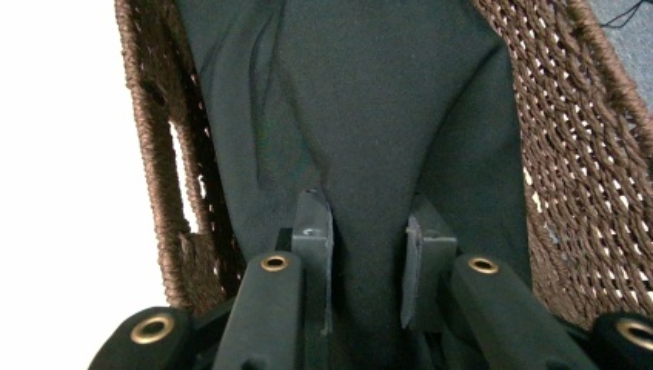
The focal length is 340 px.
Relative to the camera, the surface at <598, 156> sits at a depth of 20.5cm.
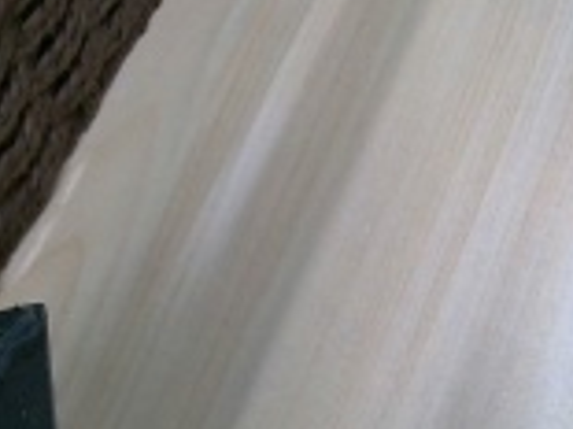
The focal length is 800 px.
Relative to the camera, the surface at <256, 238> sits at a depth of 19.4cm.
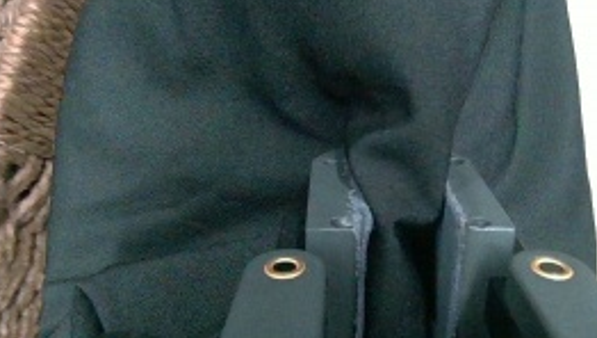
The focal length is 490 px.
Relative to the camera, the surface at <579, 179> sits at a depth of 14.3cm.
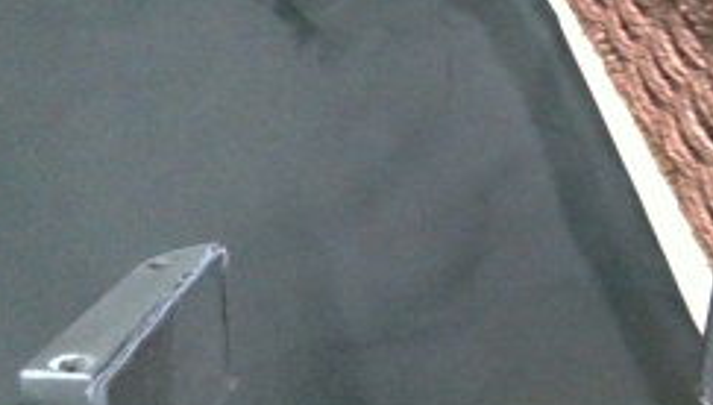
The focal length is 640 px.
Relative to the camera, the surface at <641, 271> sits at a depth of 19.3cm.
